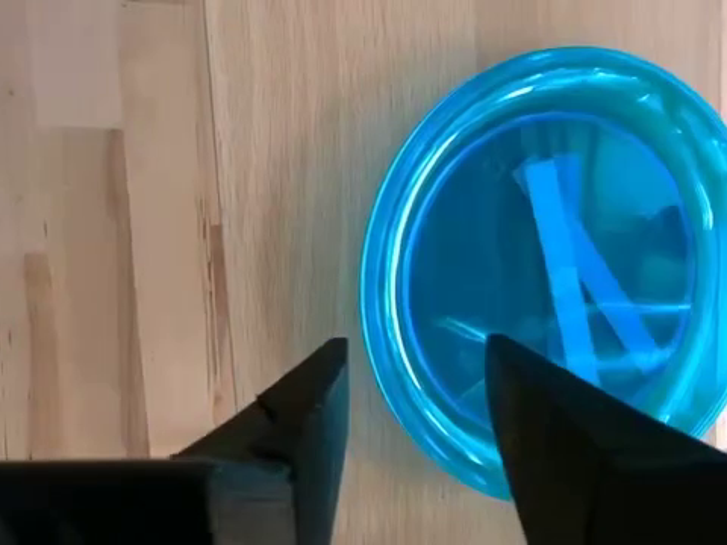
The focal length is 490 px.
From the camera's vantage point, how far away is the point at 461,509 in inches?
13.59

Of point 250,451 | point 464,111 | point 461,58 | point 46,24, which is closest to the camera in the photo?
point 250,451

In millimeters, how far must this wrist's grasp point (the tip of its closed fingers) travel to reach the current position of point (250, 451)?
56

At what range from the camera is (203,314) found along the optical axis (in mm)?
296

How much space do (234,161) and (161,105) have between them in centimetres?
5.0

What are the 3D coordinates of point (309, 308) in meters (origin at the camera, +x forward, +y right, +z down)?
(0.310, -0.033, 0.022)

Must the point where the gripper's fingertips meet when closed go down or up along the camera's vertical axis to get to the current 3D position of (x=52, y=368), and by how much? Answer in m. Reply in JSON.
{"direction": "down", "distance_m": 0.036}

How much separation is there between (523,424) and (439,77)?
0.918 ft

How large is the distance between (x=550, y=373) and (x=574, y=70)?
125 millimetres

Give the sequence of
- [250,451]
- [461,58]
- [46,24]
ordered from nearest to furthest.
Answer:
1. [250,451]
2. [46,24]
3. [461,58]

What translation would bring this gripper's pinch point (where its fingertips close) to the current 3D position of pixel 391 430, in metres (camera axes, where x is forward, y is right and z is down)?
(0.219, 0.006, 0.087)

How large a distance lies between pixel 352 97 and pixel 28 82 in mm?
178

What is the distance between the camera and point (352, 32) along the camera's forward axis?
303 millimetres

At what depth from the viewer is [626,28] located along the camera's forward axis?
345 millimetres

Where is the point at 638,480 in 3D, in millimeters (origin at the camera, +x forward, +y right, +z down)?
(54, 30, 23)

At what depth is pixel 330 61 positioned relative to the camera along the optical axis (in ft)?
0.99

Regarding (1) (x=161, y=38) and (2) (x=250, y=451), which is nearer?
(2) (x=250, y=451)

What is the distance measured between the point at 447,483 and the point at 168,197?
0.857ft

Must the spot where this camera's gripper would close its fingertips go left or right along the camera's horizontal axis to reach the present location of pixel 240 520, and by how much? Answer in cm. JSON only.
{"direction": "left", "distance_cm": 2.3}

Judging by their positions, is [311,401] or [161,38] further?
[161,38]

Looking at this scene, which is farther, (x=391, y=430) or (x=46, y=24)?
(x=391, y=430)

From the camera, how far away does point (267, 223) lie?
0.30 meters

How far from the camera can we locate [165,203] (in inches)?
11.28

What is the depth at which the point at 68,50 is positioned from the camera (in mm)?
269

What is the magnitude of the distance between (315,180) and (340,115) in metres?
0.04

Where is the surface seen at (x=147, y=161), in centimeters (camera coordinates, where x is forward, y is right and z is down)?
(28.3, -12.3, -6.3)

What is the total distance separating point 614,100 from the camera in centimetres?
17.2
